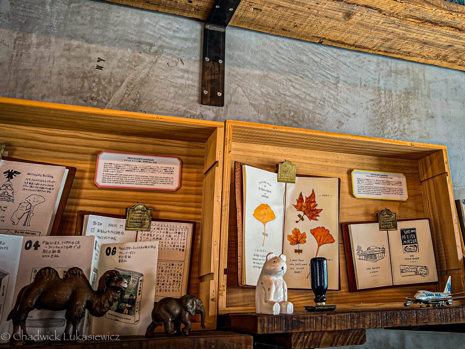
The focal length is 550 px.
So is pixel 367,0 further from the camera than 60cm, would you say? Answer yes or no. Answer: yes
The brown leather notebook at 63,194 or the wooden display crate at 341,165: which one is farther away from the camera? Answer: wooden display crate
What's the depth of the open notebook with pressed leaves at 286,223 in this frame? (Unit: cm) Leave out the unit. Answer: 99.7
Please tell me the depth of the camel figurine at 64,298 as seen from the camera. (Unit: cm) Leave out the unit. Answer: 68.7
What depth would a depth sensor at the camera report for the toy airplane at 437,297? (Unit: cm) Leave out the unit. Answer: 94.2
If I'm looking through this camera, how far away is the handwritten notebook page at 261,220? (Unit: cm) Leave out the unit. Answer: 96.3
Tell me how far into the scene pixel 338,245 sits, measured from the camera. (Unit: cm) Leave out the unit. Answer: 102.5
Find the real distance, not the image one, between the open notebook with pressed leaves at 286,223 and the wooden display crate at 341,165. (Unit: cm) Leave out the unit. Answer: 17.1
